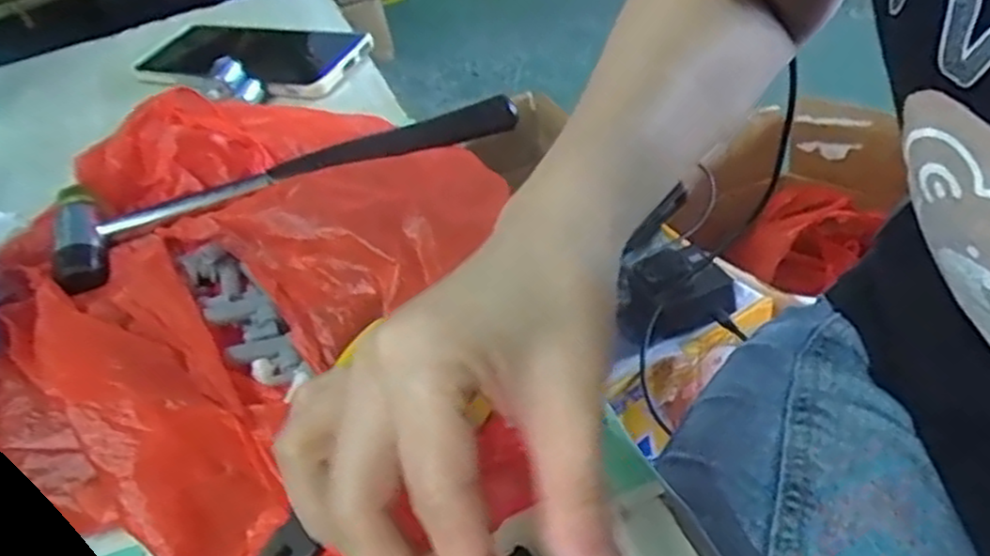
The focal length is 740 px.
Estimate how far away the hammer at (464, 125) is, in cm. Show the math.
Opposite edges: (52, 268), (506, 95)
Real size across the view: about 24.7 cm
Size in the image = sqrt((506 - 52)^2 + (268 - 95)^2) = 486 px
Distance from the camera = focal length * real size / size in the image = 740 * 24.7 / 486 = 37.6 cm
